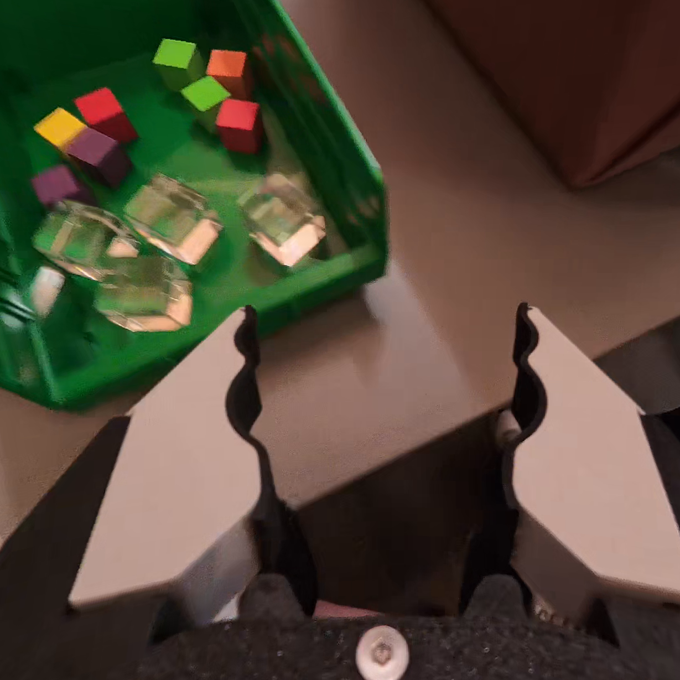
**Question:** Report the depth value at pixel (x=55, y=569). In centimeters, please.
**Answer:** 6.7cm

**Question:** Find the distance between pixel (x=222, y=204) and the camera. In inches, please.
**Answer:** 13.7in

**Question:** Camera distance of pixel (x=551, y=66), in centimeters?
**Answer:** 27.3cm

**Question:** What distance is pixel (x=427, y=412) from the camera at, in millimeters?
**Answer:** 289mm

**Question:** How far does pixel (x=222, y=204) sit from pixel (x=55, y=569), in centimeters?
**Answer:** 31.3cm

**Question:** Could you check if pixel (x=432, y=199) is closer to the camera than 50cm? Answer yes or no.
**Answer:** Yes

